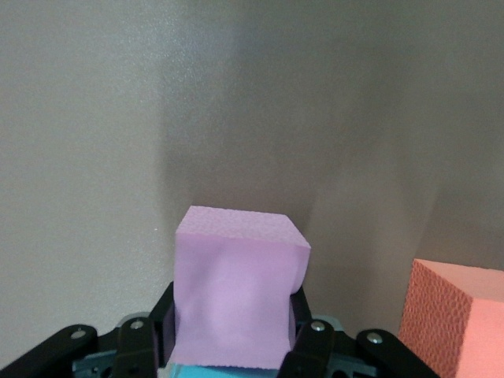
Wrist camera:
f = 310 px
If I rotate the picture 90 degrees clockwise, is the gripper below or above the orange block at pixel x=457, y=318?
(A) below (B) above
B
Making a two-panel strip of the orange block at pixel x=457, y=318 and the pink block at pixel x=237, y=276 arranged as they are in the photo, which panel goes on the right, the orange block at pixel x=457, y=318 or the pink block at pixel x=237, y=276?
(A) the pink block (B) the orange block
B
